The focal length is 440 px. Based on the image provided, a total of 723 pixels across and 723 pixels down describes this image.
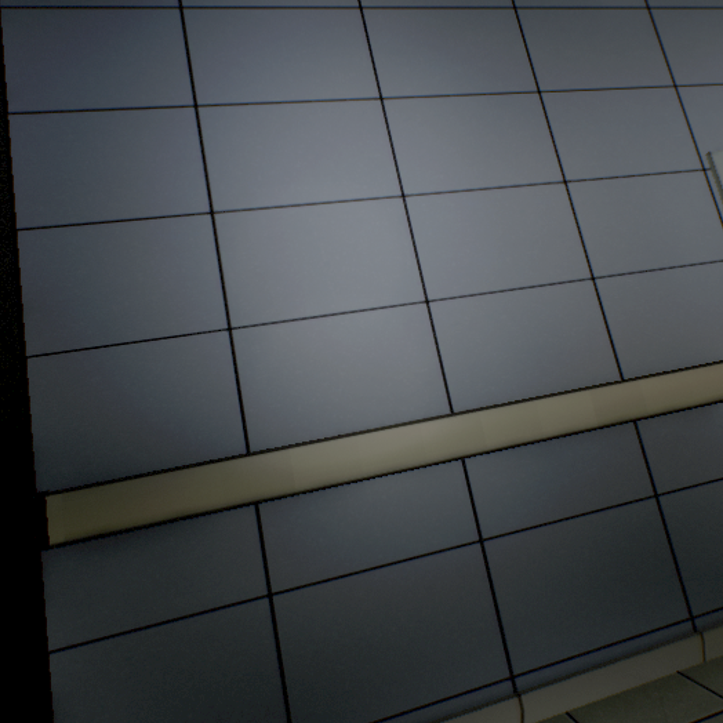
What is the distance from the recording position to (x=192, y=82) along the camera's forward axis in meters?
1.85

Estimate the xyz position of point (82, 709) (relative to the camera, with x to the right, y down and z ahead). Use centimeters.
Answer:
(-89, 110, 140)

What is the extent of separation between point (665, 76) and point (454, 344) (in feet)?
6.41

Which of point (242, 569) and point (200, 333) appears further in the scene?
point (200, 333)

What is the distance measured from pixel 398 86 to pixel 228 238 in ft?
3.56

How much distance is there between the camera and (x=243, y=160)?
183cm

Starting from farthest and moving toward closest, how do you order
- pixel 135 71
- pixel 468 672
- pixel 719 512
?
pixel 719 512, pixel 135 71, pixel 468 672

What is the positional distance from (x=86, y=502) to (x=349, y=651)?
1.04 m

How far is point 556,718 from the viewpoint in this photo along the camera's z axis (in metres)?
1.63

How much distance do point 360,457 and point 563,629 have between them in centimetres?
104

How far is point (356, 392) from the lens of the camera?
1743mm

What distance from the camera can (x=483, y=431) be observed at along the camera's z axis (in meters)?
1.75

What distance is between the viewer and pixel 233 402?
5.41 feet

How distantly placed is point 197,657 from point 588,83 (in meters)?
3.04

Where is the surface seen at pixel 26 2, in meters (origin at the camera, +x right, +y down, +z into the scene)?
(-1.38, -1.48, 1.78)

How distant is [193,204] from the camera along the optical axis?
5.76 feet

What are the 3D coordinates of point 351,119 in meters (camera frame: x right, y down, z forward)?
(-0.05, -1.08, 1.96)

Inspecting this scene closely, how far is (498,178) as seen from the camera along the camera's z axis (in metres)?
2.05

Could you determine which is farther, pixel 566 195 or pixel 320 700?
pixel 566 195

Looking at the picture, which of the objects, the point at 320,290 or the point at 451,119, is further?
the point at 451,119

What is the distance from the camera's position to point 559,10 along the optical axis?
2302mm

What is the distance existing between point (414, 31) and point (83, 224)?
1.75 meters

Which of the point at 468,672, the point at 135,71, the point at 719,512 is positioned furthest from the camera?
the point at 719,512
